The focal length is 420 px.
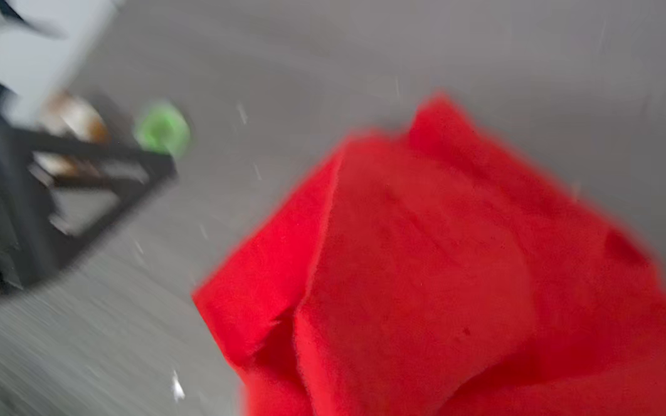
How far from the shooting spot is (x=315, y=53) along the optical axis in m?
0.44

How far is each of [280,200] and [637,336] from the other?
0.30m

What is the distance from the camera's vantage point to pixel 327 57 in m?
0.43

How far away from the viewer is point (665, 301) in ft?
0.95

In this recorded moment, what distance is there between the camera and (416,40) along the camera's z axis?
0.41 metres

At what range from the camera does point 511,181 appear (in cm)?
33.9

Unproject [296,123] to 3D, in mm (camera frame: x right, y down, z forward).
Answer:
(-36, -80, 421)

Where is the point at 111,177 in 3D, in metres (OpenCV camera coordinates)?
(-0.115, -0.016, 0.231)

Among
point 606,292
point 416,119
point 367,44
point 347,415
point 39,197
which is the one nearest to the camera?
point 347,415

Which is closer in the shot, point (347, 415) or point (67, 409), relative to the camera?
point (347, 415)

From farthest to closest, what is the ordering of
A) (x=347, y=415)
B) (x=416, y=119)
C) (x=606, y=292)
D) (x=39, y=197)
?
(x=416, y=119)
(x=606, y=292)
(x=39, y=197)
(x=347, y=415)

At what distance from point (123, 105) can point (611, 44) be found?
0.51 meters

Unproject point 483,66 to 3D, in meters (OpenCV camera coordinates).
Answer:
(0.144, -0.127, 0.382)

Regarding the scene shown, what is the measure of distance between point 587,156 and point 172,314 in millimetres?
386

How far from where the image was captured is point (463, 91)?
38.1cm

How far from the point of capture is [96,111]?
49.6 centimetres

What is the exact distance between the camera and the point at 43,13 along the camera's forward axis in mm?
543

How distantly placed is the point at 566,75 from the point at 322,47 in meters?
0.24

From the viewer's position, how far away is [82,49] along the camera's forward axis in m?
0.53

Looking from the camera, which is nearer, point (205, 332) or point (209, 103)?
point (205, 332)

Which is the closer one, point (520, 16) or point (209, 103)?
point (520, 16)

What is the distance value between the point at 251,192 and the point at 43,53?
1.217ft
